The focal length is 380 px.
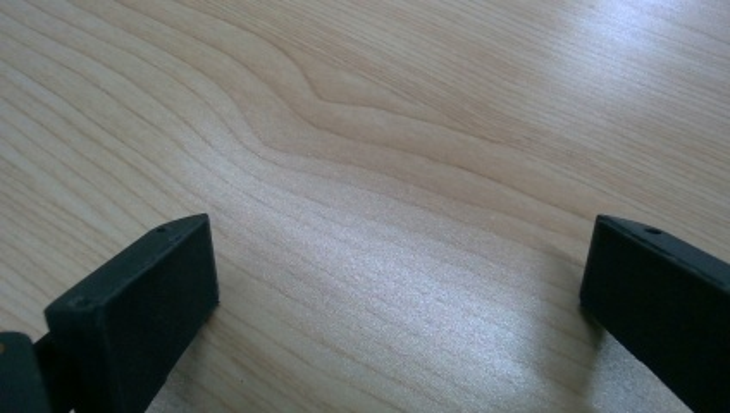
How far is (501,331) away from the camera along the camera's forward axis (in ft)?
0.314

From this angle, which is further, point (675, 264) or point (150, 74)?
point (150, 74)

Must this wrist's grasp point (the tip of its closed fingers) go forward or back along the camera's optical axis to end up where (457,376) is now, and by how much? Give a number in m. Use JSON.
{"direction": "back", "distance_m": 0.021}

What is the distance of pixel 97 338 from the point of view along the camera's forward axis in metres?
0.053

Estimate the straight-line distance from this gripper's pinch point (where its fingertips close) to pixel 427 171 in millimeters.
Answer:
21

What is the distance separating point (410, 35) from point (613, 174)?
3.35 inches

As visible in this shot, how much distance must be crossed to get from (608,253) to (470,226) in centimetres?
3.7

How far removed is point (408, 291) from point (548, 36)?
112 millimetres

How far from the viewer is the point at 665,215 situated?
0.109 metres

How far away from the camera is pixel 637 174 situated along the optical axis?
11.5 centimetres

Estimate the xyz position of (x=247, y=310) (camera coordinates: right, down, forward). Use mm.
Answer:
(-31, 27, 98)

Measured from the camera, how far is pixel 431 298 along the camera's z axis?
9.9cm

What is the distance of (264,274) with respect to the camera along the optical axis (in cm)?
10.2

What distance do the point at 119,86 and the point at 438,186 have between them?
0.115 m

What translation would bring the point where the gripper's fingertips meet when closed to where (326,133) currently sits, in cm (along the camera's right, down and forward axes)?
(-2.1, -3.0, 0.9)

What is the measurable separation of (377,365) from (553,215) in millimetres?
66

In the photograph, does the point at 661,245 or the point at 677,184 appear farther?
the point at 677,184

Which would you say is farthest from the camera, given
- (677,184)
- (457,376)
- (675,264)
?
(677,184)

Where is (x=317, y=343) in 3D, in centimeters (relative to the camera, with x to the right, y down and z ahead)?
(-1.2, 3.5, 9.4)

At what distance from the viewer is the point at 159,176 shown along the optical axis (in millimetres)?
115

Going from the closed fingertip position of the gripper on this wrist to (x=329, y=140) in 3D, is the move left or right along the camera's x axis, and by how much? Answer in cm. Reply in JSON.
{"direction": "left", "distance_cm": 2.0}

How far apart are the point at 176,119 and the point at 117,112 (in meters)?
0.021

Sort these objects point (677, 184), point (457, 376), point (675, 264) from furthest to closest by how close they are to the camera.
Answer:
1. point (677, 184)
2. point (457, 376)
3. point (675, 264)

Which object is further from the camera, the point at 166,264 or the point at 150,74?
the point at 150,74

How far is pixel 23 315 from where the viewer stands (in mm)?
98

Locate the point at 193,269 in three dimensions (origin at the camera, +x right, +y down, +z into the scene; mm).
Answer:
(-35, 13, 76)

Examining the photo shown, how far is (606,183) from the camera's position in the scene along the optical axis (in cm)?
11.4
